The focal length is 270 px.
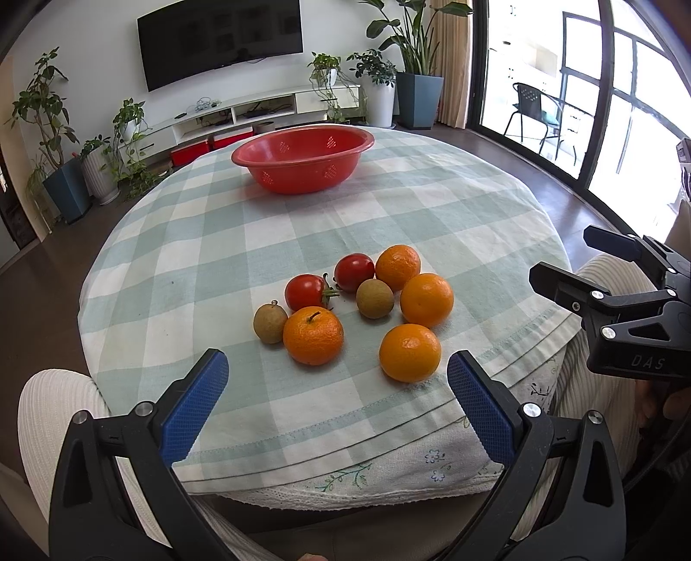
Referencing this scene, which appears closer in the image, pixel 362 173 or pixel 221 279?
pixel 221 279

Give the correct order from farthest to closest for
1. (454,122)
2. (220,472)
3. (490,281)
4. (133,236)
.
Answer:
1. (454,122)
2. (133,236)
3. (490,281)
4. (220,472)

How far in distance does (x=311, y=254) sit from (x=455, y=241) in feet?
0.487

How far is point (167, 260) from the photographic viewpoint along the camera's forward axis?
0.256 m

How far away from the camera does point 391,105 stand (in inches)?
75.55

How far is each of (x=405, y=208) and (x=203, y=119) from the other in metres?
2.267

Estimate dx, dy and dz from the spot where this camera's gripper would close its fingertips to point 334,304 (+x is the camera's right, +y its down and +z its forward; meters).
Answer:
(-0.002, -0.014, 0.079)

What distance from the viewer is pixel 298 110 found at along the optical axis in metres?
1.760

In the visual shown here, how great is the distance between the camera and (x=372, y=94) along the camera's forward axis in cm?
180.3

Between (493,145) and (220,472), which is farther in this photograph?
(493,145)

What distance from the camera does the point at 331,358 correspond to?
166mm

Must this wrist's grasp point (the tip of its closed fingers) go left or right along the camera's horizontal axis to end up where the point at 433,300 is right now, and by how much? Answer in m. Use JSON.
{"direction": "right", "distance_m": 0.066}

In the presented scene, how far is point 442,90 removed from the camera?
200.2 centimetres

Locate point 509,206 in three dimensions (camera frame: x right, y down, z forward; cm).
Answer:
(24.0, -9.9, 30.8)

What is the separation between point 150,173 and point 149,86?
2.572ft

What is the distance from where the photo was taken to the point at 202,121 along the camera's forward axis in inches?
69.58

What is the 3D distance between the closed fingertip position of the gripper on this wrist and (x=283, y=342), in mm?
55

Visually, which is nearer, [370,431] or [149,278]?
[370,431]

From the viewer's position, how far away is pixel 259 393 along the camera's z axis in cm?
15.6

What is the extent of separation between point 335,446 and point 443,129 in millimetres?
2750

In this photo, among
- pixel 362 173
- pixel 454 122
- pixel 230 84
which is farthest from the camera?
pixel 454 122

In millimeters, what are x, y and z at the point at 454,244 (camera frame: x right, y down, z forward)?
(121, -34, 255)

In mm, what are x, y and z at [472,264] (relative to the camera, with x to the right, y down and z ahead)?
(129, -13, 233)

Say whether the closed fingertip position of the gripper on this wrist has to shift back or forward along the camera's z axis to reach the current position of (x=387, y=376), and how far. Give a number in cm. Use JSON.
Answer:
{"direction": "forward", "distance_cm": 3.1}

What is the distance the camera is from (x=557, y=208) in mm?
1260

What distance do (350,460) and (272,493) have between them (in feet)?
0.168

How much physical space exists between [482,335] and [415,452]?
101 millimetres
